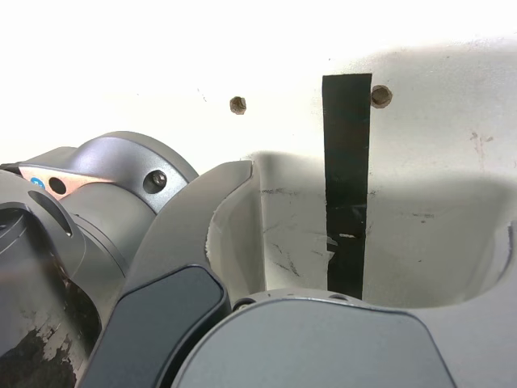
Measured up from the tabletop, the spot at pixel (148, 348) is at 12 centimetres.
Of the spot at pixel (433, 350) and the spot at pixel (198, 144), the spot at pixel (198, 144) is lower.
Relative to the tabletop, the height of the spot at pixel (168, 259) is 10 centimetres.
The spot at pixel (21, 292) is 10 centimetres above the tabletop.
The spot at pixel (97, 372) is 12 centimetres above the tabletop.
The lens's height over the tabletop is 15 centimetres.
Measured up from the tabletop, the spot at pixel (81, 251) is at 7 centimetres.
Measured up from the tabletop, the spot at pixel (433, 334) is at 10 centimetres.
